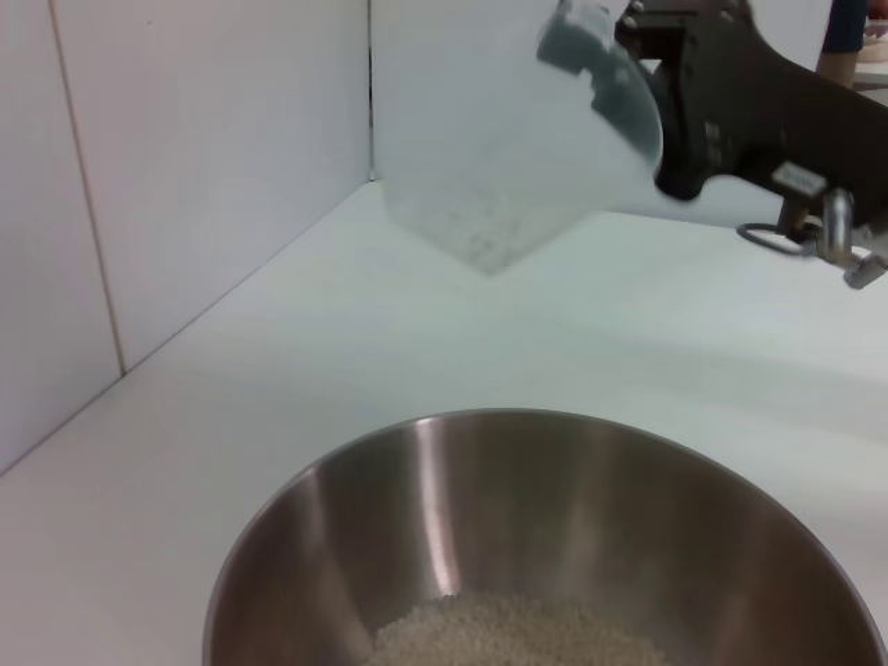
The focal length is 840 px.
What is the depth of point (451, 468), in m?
0.391
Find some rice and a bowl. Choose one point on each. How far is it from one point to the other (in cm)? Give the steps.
Rice: pixel (466, 630), depth: about 38.0 cm
Bowl: pixel (537, 505), depth: about 39.6 cm
Offset across the image: about 6.2 cm
Depth offset = 39.6 - 38.0 = 1.6 cm
Distance = sqrt(offset across the image^2 + depth offset^2) = sqrt(6.2^2 + 1.6^2) = 6.4 cm
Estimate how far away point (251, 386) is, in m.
0.549
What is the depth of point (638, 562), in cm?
38.2
